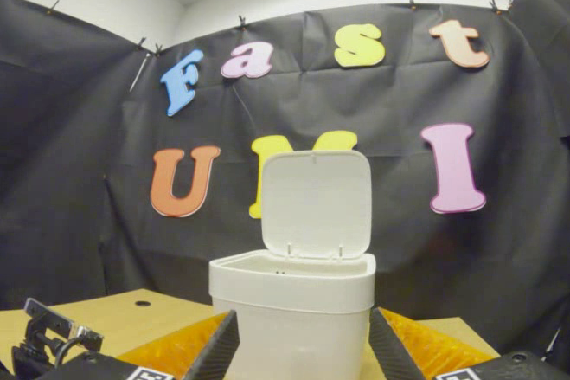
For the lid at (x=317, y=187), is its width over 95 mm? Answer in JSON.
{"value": true}
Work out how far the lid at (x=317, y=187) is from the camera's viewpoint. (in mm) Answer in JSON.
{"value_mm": 465}
